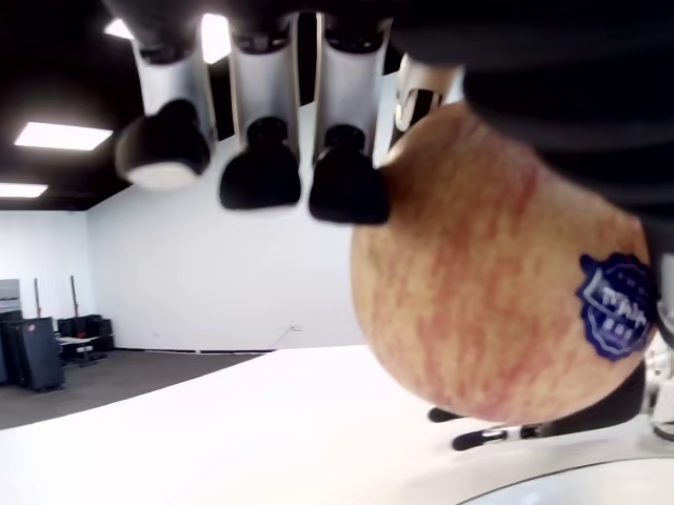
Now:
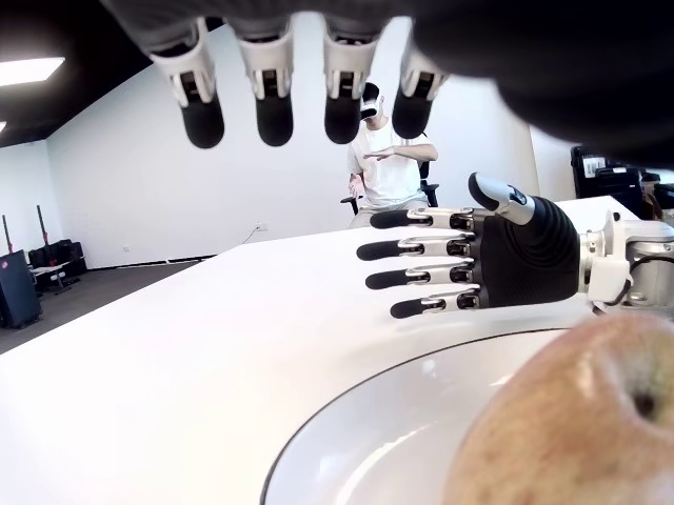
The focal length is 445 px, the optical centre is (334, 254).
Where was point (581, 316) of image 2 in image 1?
[638, 438]
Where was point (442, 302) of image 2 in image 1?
[504, 433]
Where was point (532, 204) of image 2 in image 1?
moved
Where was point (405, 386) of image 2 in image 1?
out of view
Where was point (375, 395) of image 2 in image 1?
out of view
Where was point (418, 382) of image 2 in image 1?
out of view
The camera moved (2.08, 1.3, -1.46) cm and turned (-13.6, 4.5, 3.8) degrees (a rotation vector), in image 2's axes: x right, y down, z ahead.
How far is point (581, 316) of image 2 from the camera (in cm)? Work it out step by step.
In image 1: (638, 438)
Lens distortion: too large to triangulate
Depth ≈ 25.5 cm
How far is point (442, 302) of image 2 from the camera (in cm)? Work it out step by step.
In image 1: (504, 433)
Lens distortion: too large to triangulate
Depth ≈ 27.5 cm
